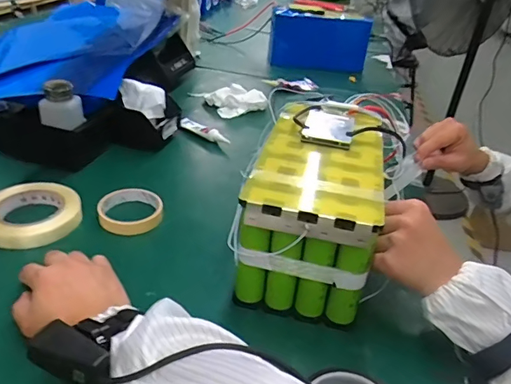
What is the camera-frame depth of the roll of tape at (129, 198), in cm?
62.9
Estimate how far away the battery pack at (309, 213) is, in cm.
56.1
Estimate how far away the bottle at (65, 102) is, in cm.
68.9
